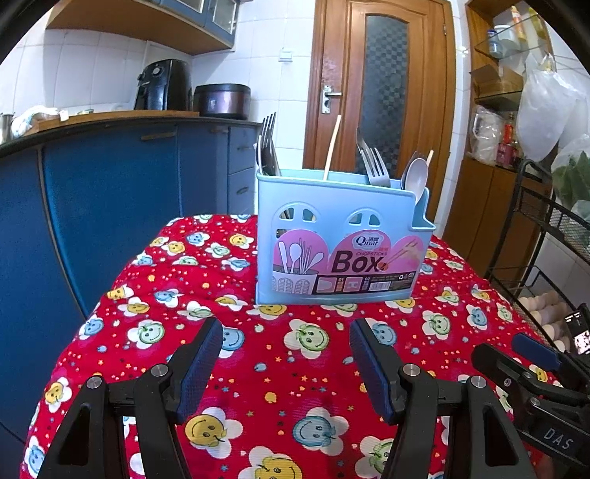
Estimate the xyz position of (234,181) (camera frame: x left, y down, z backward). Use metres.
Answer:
(0.305, -0.297, -1.191)

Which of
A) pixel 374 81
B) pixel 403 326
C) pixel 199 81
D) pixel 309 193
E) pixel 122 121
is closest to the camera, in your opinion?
pixel 309 193

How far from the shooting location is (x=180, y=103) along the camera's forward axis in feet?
2.694

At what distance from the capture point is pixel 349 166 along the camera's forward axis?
1370 mm

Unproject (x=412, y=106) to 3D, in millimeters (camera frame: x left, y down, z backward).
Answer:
(-681, -784, -1138)

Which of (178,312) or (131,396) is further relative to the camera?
(178,312)

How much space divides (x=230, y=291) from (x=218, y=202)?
0.852m

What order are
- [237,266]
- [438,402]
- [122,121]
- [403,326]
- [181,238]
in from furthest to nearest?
[122,121], [181,238], [237,266], [403,326], [438,402]

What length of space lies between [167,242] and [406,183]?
36.5 cm

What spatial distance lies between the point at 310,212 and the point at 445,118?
1.446 metres

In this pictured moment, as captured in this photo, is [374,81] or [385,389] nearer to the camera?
[385,389]

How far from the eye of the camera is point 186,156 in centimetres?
73.8

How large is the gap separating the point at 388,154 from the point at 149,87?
1271 millimetres

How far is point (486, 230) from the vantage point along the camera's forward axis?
2.678 feet

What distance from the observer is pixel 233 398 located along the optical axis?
0.478 ft

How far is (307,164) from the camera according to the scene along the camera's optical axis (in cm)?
140.1

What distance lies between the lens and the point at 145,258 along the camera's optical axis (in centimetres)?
32.0

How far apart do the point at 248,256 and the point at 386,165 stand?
124.4cm

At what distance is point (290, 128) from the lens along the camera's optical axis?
1.338 m

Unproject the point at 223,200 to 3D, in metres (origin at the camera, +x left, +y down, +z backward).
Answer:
(0.334, -0.186, -1.104)

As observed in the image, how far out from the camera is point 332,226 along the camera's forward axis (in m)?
0.212

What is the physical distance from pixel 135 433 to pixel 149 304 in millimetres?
156

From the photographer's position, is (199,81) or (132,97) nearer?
(132,97)
